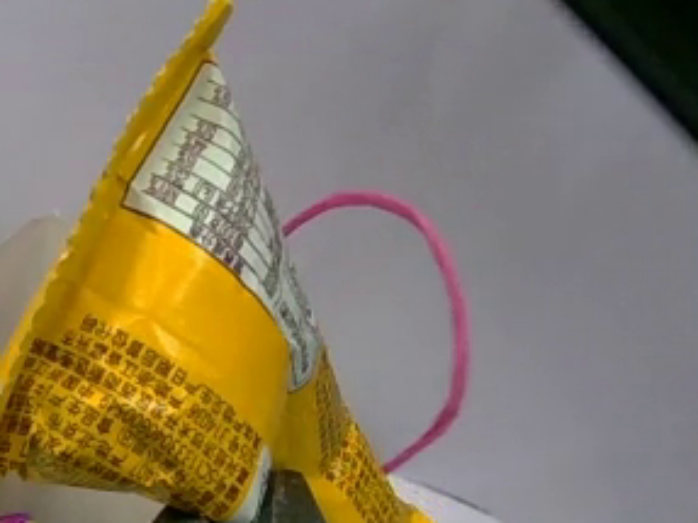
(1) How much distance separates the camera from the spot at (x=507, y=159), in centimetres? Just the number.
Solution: 53.6
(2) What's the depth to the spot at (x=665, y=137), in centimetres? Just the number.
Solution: 51.6
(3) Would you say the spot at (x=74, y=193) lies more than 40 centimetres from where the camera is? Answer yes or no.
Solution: Yes.
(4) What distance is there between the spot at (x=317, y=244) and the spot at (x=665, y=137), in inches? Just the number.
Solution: 7.9
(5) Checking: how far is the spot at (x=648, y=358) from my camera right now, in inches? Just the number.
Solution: 23.9
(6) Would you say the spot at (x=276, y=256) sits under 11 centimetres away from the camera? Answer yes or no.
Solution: No.
